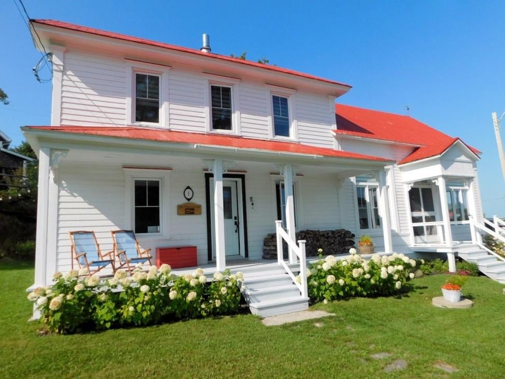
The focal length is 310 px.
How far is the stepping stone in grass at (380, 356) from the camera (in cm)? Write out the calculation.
Edge pixels: (371, 358), (390, 353)
True size ≈ 23.7 cm
Size in pixels = √((390 - 371)² + (358 - 353)²) = 20 px
Depth = focal length · true size / size in pixels = 310 · 23.7 / 20 = 367.4 cm
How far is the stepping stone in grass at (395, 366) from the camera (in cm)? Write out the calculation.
Edge pixels: (384, 367), (407, 363)
True size ≈ 26.3 cm
Size in pixels = √((407 - 384)² + (367 - 363)²) = 23 px
Depth = focal length · true size / size in pixels = 310 · 26.3 / 23 = 354.5 cm
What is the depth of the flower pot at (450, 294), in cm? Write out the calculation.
Edge pixels: (442, 295), (461, 296)
True size ≈ 36.7 cm
Size in pixels = √((461 - 442)² + (296 - 295)²) = 19 px
Depth = focal length · true size / size in pixels = 310 · 36.7 / 19 = 598.8 cm
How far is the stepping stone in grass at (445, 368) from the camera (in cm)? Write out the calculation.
Edge pixels: (436, 363), (456, 371)
True size ≈ 24.2 cm
Size in pixels = √((456 - 436)² + (371 - 363)²) = 22 px
Depth = focal length · true size / size in pixels = 310 · 24.2 / 22 = 341.0 cm
